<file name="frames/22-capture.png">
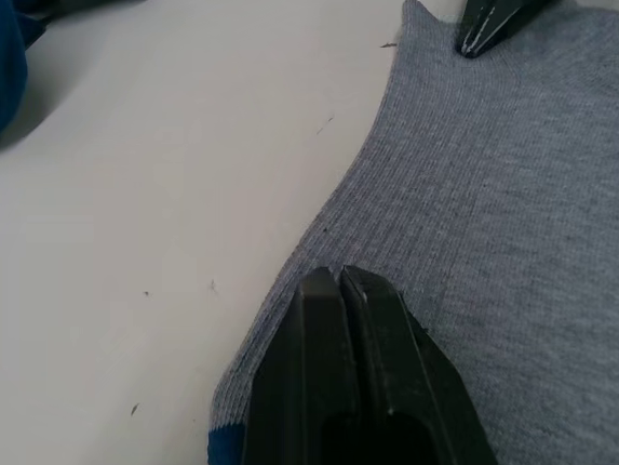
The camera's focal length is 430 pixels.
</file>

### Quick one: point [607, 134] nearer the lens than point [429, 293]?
no

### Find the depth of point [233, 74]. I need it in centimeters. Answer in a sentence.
Relative to the camera, point [233, 74] sits at a depth of 15.9 cm.

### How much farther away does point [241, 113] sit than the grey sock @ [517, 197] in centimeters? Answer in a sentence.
Along the depth axis, point [241, 113] lies beyond the grey sock @ [517, 197] by 3.7 cm.

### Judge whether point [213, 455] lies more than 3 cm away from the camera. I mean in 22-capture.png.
yes

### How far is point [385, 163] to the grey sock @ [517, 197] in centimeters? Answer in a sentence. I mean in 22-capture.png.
The grey sock @ [517, 197] lies at a distance from point [385, 163] of about 3.5 cm.

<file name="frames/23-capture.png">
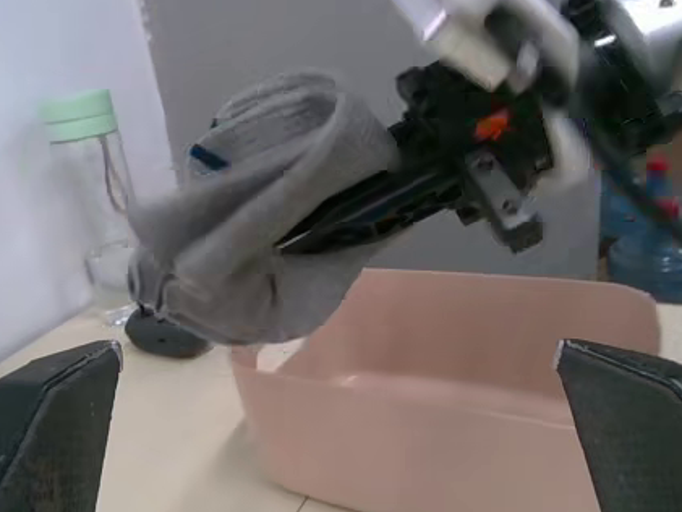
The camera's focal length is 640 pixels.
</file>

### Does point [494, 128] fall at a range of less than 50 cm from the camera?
yes

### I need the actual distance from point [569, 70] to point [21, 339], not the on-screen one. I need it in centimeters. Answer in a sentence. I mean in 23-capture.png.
Measured point to point, point [569, 70] and point [21, 339] are 64.4 cm apart.

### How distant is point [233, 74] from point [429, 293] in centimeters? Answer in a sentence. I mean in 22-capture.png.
The 3D distance between point [429, 293] and point [233, 74] comes to 11.1 cm.

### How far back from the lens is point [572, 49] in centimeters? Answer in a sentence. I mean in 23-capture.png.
Point [572, 49] sits 20.7 cm from the camera.

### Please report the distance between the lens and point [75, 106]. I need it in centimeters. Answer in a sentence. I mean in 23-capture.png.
The picture puts point [75, 106] at a depth of 62.9 cm.

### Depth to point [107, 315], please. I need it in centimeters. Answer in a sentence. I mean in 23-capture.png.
Looking through the camera, point [107, 315] is about 71.7 cm away.

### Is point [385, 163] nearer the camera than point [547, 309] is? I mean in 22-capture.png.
no

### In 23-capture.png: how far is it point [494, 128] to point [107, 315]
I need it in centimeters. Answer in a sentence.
As the crow flies, point [494, 128] to point [107, 315] is 60.0 cm.

